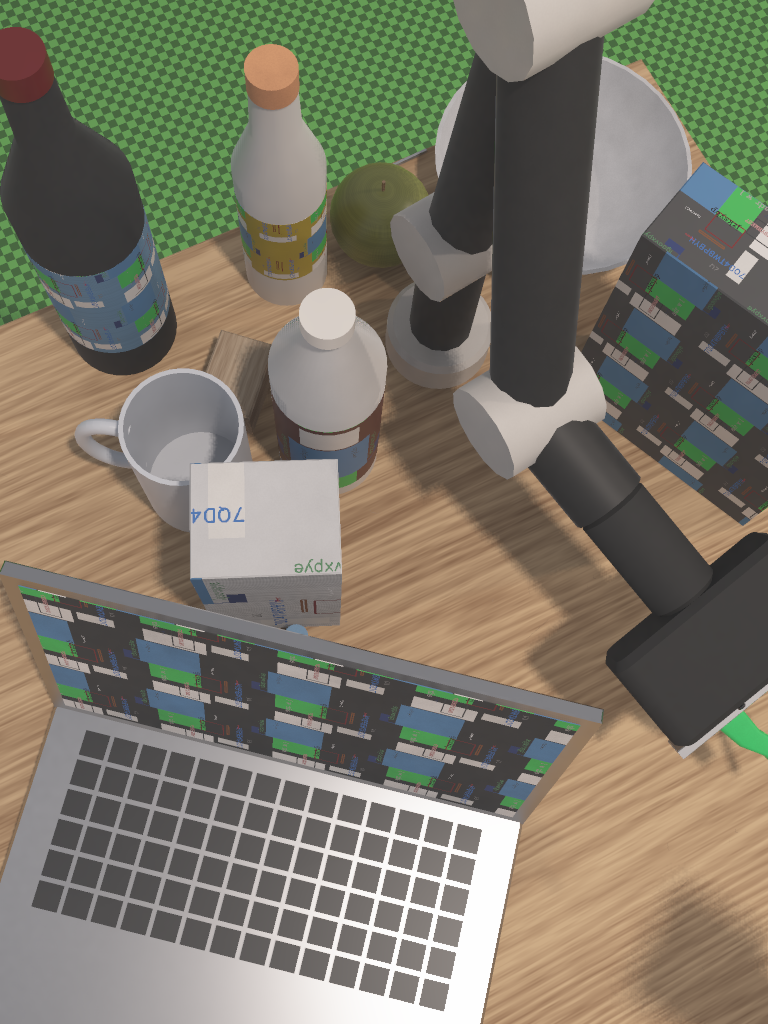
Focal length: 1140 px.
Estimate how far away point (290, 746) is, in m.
0.70
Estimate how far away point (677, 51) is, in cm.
163.8
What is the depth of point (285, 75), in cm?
62.4
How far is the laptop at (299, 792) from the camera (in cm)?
71.9
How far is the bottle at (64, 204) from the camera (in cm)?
64.4
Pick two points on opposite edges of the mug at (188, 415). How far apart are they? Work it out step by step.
True span ≈ 7.9 cm
Opposite edges: (136, 476), (219, 380)
Apparent span = sqrt((219 - 136)^2 + (476 - 380)^2) = 127 px
